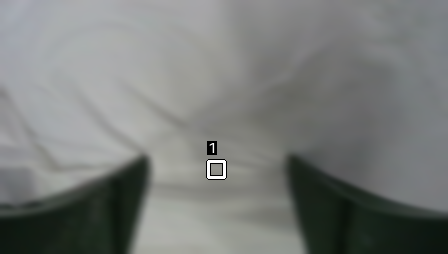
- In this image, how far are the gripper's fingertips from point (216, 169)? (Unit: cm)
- 4 centimetres
